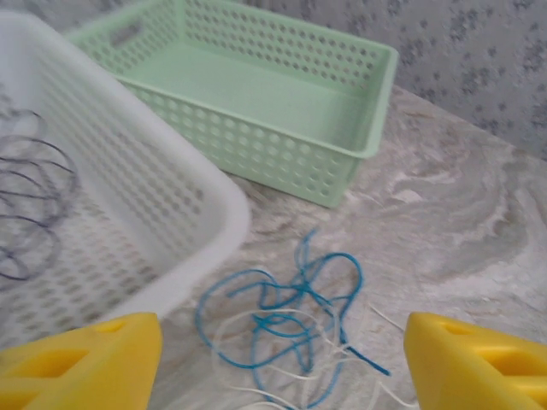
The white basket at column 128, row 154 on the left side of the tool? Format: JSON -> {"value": true}
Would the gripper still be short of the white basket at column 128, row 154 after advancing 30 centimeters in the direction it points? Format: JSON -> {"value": false}
